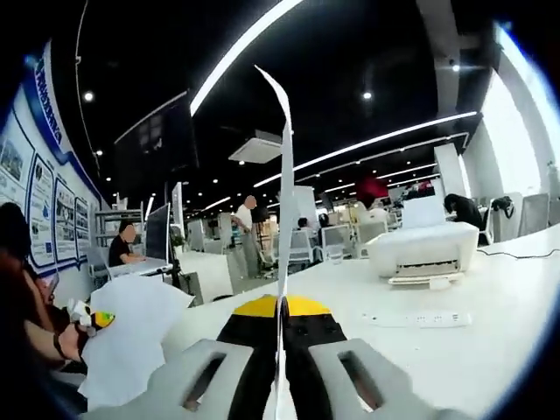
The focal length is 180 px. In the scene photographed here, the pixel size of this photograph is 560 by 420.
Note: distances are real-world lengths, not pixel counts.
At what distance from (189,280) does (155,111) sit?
68.15 inches

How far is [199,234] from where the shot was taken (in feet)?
11.900

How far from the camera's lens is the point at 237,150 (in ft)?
10.626

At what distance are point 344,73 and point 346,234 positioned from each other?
7.881 feet

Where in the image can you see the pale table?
(490, 325)

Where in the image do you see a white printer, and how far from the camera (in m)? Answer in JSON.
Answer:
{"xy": [424, 249], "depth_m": 0.463}

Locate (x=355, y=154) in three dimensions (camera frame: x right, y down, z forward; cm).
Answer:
(204.3, -159.3, 455.6)

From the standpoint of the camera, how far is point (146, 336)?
0.180 metres

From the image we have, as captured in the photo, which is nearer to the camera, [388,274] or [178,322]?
[178,322]

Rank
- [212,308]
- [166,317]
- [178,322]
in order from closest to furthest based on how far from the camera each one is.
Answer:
[166,317] → [178,322] → [212,308]

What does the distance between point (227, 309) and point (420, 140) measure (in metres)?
5.384

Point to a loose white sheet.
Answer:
(131,336)

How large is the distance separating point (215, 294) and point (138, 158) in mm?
1679

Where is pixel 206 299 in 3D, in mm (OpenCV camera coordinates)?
(-832, 970, 1783)

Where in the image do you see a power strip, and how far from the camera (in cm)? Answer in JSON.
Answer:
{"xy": [420, 318], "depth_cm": 25.8}

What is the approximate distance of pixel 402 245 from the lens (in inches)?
20.00

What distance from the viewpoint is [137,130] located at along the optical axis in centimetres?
63.5

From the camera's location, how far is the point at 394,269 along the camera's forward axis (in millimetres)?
550

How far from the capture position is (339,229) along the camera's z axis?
2.759 m

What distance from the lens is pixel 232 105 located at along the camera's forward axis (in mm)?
2339

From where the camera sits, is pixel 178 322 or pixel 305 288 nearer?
pixel 178 322
